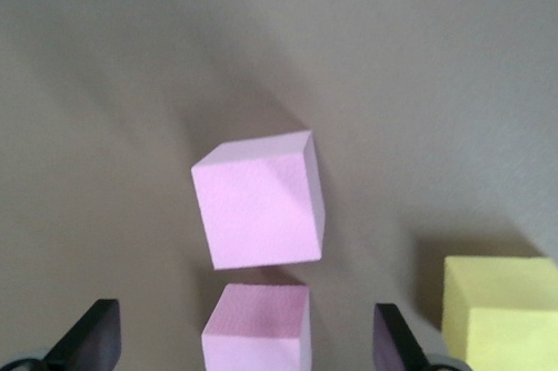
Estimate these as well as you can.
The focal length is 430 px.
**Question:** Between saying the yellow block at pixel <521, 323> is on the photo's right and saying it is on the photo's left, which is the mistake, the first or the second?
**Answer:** the second

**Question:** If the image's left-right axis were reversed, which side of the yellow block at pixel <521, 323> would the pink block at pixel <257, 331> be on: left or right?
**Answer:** right

